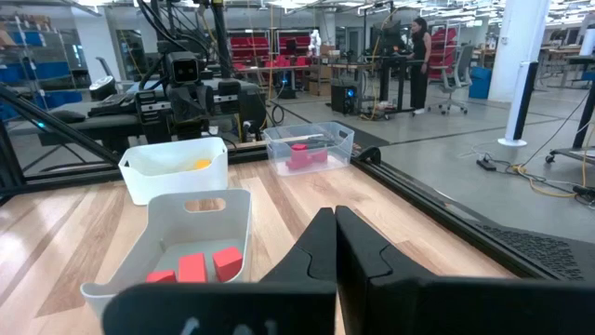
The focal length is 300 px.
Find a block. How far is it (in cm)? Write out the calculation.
Pixel: (192, 274)
Edges: (178, 268), (205, 268)
Size in pixels = 205 − 178 = 27 px
True size ≈ 3.1 cm
Depth = focal length × true size / size in pixels = 300 × 3.1 / 27 = 34.4 cm
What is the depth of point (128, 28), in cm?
430.9
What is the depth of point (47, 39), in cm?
411.3
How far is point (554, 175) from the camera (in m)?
2.615
